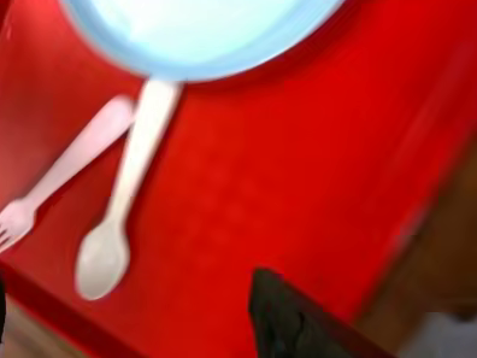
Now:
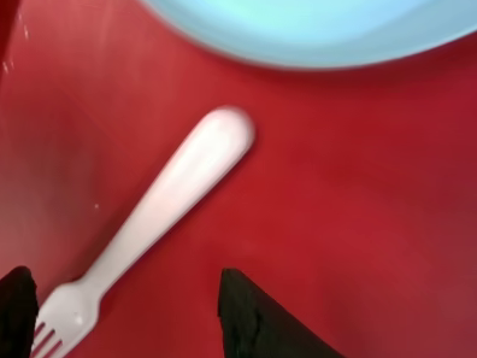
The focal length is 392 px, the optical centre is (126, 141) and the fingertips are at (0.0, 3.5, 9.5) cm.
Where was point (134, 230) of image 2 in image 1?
[59, 168]
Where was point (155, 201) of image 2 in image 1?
[73, 152]
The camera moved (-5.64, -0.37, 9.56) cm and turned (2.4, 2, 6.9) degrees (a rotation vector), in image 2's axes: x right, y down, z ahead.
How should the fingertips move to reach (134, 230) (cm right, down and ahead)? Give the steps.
Same point in image 1: (59, 168)
Lens distortion: small
With the camera's turn undone = (59, 168) rotated by (-2.4, -2, -6.9) degrees = (49, 194)
Disparity in x = 49 - 134 = -85 px
Pixels from centre = 49 - 126 = -77 px
Depth = (focal length * move right - pixels from centre * move ahead) / disparity = (392 * (-5.64) - (-77) * 9.56) / (-85) = (-2210.88 - (-736.12)) / (-85) = -1474.76 / (-85) = 17.4 cm
Right of the camera = (x - centre x) * depth / focal length = (134 - 126) * 17.4 / 392 = 0.4 cm
Down from the camera = (y - centre y) * depth / focal length = (230 - 141) * 17.4 / 392 = 4.0 cm
Offset = (right, down, depth) - fingertips = (0.4, 4.0, 17.4) - (0.0, 3.5, 9.5) = (0.4, 0.5, 7.9) cm
Between the fingers? no
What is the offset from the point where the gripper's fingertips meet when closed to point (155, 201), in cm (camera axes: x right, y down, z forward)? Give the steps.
Same point in image 1: (73, 152)
Lens distortion: small
With the camera's turn undone = (73, 152) rotated by (-2.4, -2, -6.9) degrees = (62, 176)
Disparity in x = 62 - 155 = -93 px
Pixels from centre = 62 - 126 = -64 px
Depth = (focal length * move right - pixels from centre * move ahead) / disparity = (392 * (-5.64) - (-64) * 9.56) / (-93) = (-2210.88 - (-611.84)) / (-93) = -1599.04 / (-93) = 17.2 cm
Right of the camera = (x - centre x) * depth / focal length = (155 - 126) * 17.2 / 392 = 1.3 cm
Down from the camera = (y - centre y) * depth / focal length = (201 - 141) * 17.2 / 392 = 2.6 cm
Offset = (right, down, depth) - fingertips = (1.3, 2.6, 17.2) - (0.0, 3.5, 9.5) = (1.3, -0.9, 7.7) cm
Between the fingers? no
